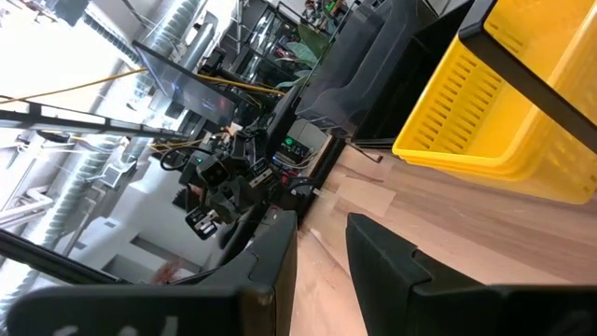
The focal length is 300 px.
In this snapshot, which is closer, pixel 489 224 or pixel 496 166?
pixel 496 166

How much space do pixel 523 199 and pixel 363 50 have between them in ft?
1.134

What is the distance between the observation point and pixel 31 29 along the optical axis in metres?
2.503

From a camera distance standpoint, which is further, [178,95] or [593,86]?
[178,95]

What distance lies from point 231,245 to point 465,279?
40.34 inches

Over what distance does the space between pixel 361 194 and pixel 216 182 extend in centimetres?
26.6

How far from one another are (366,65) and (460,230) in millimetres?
217

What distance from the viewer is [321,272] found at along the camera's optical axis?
504 millimetres

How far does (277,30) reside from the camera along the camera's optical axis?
155.73 inches

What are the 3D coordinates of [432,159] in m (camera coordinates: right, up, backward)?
(0.095, 0.007, -0.212)

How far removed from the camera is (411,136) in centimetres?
25.6

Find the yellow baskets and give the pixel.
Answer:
(522,103)

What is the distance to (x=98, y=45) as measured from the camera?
3205 mm

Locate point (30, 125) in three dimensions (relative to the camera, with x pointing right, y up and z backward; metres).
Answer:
(-1.817, 0.299, -2.035)

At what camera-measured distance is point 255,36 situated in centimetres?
395.6

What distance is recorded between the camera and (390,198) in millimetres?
447

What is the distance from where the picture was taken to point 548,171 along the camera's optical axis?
161 millimetres
